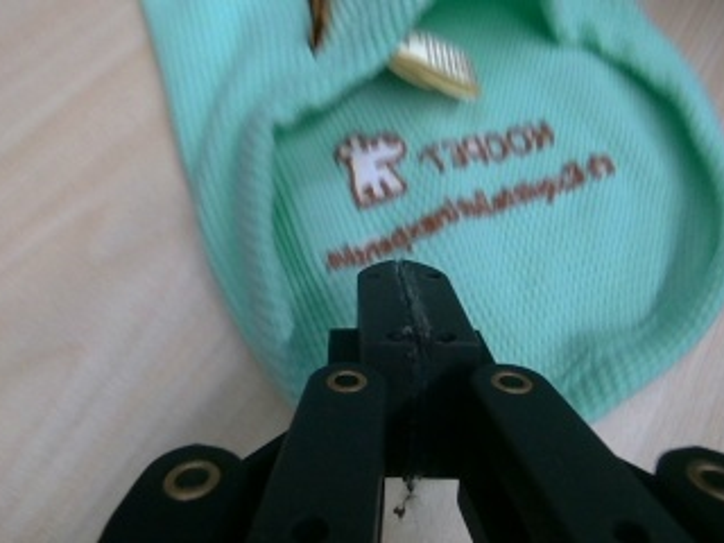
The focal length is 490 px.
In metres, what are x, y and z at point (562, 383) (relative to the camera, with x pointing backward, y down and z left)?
(-0.130, 0.030, -0.053)

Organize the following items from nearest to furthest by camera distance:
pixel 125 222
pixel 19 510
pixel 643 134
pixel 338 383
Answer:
pixel 338 383 < pixel 19 510 < pixel 125 222 < pixel 643 134

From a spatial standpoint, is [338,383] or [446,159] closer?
[338,383]

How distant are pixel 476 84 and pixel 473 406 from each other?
0.116m

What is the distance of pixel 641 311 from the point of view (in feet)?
0.457

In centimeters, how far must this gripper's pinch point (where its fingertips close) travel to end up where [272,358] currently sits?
3.4

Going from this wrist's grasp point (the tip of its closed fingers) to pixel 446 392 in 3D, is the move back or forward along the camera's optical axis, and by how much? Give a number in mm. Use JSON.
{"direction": "back", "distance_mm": 36}

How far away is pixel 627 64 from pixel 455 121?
6.5 cm

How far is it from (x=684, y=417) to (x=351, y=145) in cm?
11.8

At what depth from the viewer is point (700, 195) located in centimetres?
15.1

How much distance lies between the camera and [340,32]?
145 mm

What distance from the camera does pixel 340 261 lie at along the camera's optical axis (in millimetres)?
135

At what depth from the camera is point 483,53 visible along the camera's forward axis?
0.163 metres

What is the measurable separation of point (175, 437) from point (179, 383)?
0.042 ft

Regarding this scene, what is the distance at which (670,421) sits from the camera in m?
0.130

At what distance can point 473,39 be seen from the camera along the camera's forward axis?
164mm

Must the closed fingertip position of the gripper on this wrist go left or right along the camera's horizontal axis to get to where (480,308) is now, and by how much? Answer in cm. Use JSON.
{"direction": "right", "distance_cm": 2.4}

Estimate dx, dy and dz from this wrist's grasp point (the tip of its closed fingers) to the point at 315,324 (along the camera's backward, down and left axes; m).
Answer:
(-0.010, 0.006, 0.020)

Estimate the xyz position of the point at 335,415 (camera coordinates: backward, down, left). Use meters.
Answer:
(-0.064, 0.019, 0.003)

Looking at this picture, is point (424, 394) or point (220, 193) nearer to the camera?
point (424, 394)

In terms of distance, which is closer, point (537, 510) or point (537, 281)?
point (537, 510)

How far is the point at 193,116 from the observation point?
14.4 centimetres

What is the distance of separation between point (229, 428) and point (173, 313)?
0.107 feet

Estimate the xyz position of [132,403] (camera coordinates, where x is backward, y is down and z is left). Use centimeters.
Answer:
(-11.7, 3.2, 5.5)

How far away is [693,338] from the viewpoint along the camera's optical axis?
13.6cm

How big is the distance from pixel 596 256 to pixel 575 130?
4.3 cm

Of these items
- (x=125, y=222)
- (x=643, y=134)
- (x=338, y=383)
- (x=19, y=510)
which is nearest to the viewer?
(x=338, y=383)
